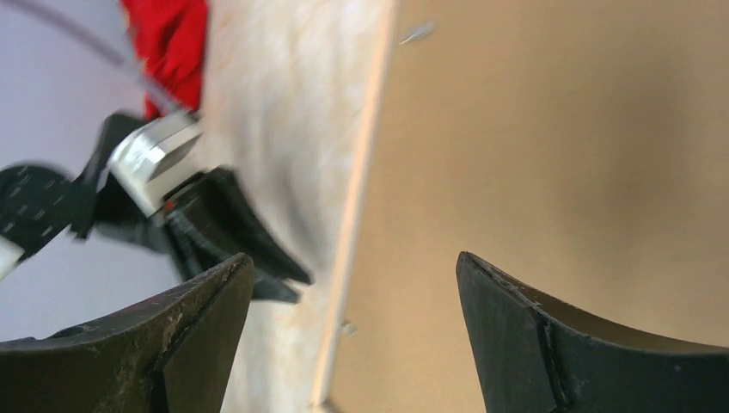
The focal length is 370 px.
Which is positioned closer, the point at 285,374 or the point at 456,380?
the point at 456,380

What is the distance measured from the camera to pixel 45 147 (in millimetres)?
572

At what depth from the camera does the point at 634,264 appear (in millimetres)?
174

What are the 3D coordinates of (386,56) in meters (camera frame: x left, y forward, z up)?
(-0.016, 0.281, 0.116)

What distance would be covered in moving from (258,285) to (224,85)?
0.31 meters

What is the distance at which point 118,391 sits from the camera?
2.63 inches

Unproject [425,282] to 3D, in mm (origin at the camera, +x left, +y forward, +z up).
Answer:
(-43, 265, -53)

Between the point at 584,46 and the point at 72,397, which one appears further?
the point at 584,46

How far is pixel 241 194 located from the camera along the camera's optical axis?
0.33 metres

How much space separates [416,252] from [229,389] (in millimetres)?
422

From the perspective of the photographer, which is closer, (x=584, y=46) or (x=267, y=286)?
(x=584, y=46)

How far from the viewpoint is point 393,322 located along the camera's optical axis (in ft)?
0.95

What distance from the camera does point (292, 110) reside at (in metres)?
0.38

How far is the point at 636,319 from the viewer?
0.17 metres

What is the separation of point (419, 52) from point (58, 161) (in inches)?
24.25

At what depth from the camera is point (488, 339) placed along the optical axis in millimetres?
115

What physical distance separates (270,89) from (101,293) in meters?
0.47

